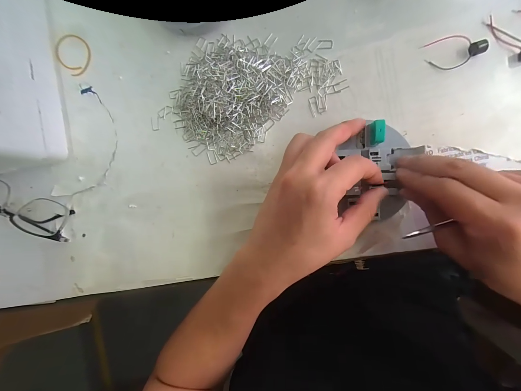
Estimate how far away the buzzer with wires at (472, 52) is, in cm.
22.6
